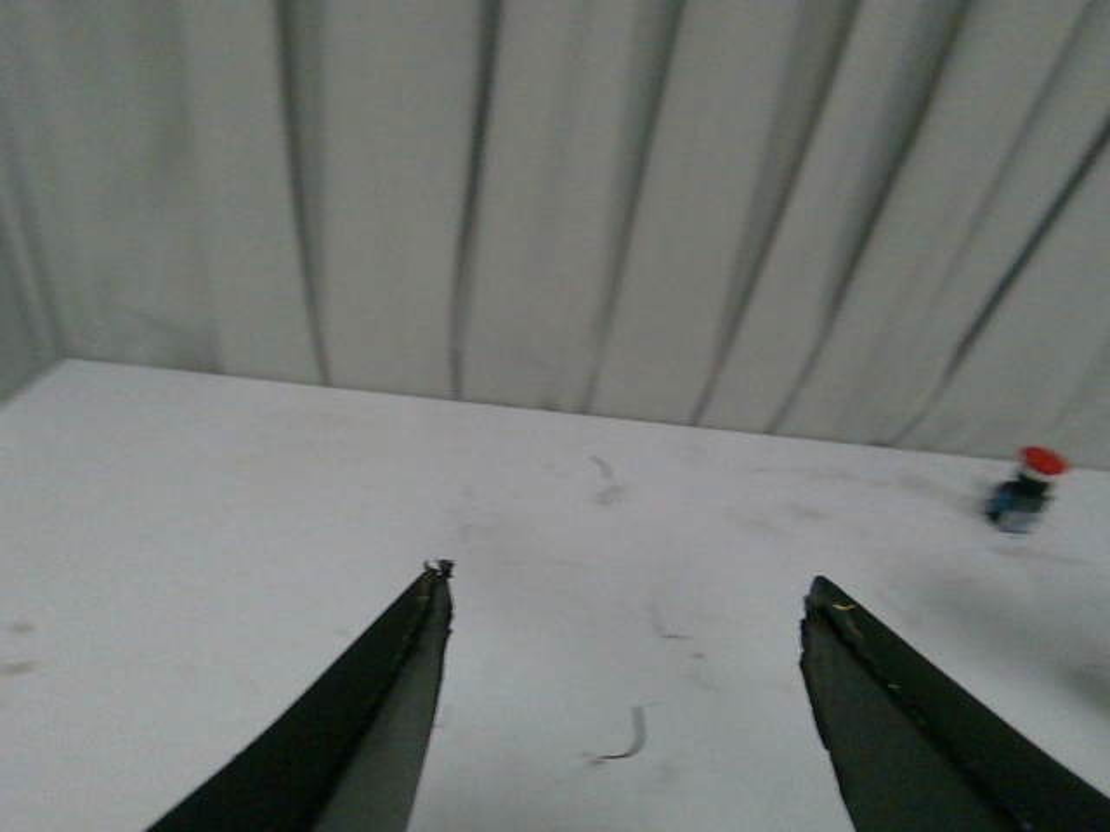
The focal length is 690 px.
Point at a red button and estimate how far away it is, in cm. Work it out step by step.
Position in the image: (1027, 487)
Edge pixels: (1001, 529), (1050, 449)
Span in the image = √((1050 − 1001)² + (529 − 449)²) = 94 px
Actual span ≈ 8.2 cm
Depth = focal length × actual span ÷ span in the image = 690 × 8.2 ÷ 94 = 60.2 cm
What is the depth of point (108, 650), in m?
0.397
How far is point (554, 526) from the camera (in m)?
0.549
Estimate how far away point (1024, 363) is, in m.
0.645
